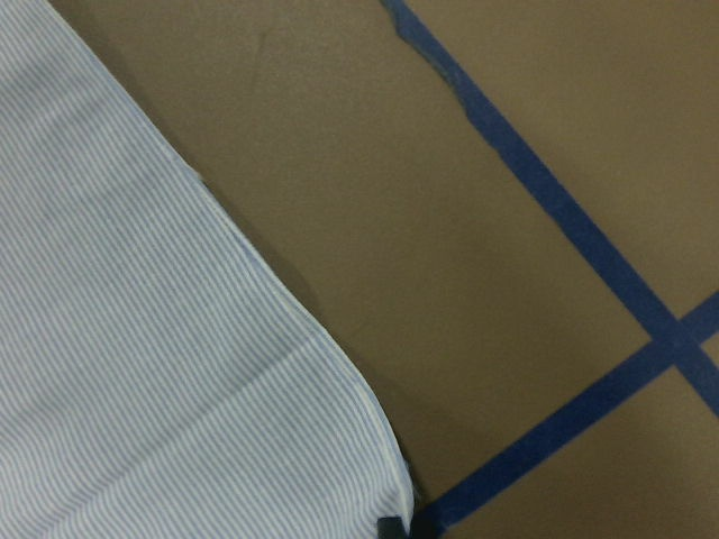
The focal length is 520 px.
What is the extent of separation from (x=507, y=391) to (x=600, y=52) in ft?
0.397

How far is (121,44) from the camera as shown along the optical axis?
0.205 metres

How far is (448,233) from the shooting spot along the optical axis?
7.10 inches

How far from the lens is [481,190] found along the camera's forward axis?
18.0cm

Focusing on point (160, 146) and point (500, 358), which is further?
point (160, 146)

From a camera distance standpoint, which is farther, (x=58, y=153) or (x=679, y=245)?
(x=58, y=153)

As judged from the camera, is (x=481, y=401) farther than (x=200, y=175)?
No

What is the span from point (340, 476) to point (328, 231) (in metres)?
0.084

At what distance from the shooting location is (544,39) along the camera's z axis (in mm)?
183

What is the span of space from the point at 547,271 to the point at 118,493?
0.167 meters

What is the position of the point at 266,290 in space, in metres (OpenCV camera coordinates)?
(-0.034, 0.008, 0.185)

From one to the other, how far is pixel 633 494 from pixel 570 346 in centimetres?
5.0

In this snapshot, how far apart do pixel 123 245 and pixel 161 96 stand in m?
0.059

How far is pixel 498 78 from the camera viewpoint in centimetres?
18.4

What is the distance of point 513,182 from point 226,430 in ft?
0.431

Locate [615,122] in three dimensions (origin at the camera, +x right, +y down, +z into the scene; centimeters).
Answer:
(8.6, -4.9, 17.7)

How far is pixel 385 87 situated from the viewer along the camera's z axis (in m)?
0.189

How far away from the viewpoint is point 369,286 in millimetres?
182

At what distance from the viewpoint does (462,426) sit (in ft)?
0.569

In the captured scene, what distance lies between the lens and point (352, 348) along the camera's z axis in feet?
0.593

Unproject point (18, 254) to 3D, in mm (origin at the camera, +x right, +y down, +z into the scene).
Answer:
(-132, -5, 200)
